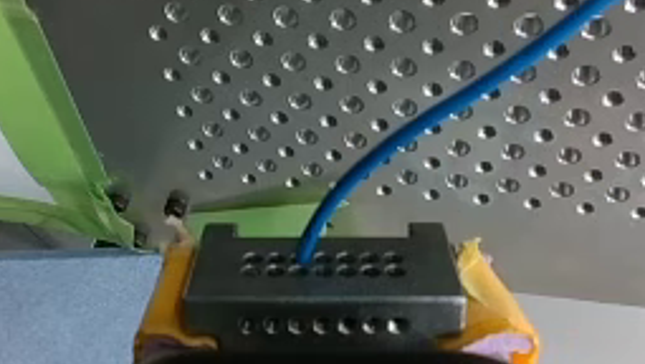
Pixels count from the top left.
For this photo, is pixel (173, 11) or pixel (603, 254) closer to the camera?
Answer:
Pixel (173, 11).
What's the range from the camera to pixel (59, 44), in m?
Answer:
0.296 metres.
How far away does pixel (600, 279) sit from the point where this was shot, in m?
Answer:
0.346 metres.
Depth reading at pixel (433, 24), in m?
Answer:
0.253 metres.
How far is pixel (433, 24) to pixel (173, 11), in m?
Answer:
0.094 metres.
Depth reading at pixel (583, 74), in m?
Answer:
0.261 metres.
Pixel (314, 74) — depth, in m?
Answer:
0.281 metres.
